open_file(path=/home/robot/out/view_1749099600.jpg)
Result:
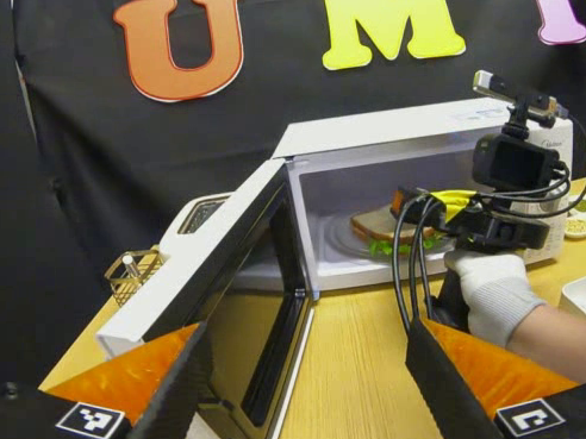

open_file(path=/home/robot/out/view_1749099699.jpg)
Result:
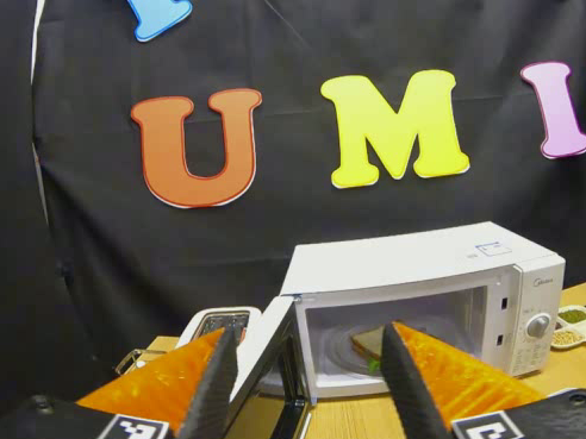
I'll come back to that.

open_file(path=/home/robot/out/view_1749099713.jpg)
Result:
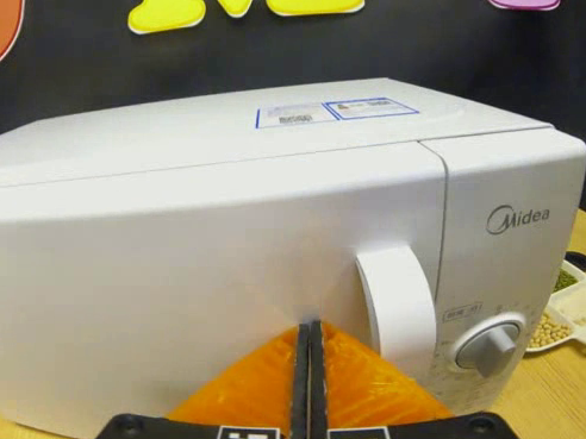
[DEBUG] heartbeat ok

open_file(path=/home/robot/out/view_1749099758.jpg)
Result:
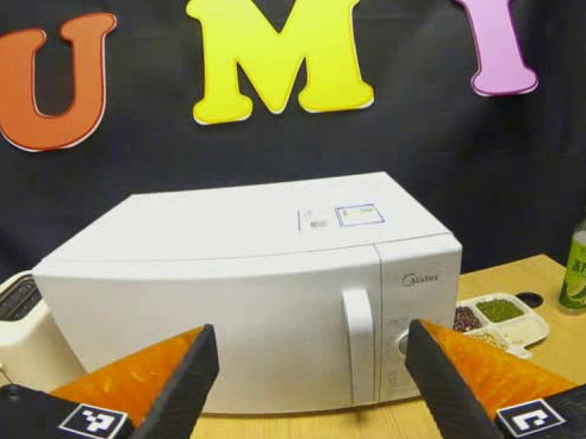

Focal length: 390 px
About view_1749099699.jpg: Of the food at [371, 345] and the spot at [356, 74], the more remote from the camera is the spot at [356, 74].
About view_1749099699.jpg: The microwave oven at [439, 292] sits 464 mm from the camera.
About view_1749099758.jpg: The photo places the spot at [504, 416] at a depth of 69 mm.
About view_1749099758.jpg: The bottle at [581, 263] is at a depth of 422 mm.
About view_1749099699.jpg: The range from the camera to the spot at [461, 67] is 802 mm.
